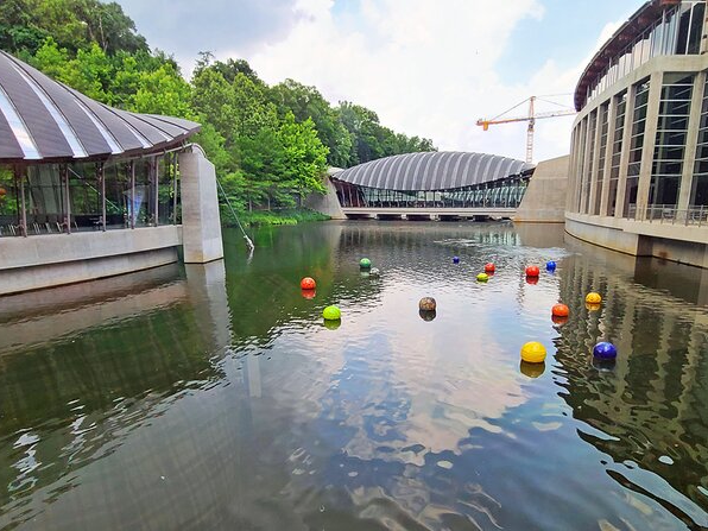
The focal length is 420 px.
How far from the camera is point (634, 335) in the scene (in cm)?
1223

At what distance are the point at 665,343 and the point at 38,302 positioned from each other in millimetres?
21094

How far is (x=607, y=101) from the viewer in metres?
32.9

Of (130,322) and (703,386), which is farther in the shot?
(130,322)

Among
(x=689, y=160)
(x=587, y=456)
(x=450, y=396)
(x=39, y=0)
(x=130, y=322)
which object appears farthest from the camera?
(x=39, y=0)

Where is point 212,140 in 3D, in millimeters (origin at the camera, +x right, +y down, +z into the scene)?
(-14533, -12814, 43402)

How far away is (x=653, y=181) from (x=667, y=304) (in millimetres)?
14849

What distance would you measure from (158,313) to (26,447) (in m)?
8.05

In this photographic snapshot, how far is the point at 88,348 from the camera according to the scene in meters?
11.6

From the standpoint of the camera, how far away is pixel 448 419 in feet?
25.6

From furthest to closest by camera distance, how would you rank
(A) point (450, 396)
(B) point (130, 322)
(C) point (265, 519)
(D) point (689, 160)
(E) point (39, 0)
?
(E) point (39, 0), (D) point (689, 160), (B) point (130, 322), (A) point (450, 396), (C) point (265, 519)

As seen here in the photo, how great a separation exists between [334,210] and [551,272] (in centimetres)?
5136

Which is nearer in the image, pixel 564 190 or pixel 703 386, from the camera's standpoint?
pixel 703 386

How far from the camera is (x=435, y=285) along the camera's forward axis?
1939 cm

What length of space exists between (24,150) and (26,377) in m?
9.94

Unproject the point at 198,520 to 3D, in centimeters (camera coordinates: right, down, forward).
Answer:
(-200, 331, 548)

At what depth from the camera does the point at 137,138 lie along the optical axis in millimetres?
20330

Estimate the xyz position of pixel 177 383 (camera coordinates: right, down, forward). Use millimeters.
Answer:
(-3989, 2667, 9602)

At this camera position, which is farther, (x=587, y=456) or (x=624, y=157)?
(x=624, y=157)

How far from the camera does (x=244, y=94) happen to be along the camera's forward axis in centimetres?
6192

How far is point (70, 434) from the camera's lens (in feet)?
25.0

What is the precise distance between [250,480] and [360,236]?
37334mm

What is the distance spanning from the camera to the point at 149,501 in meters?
5.86
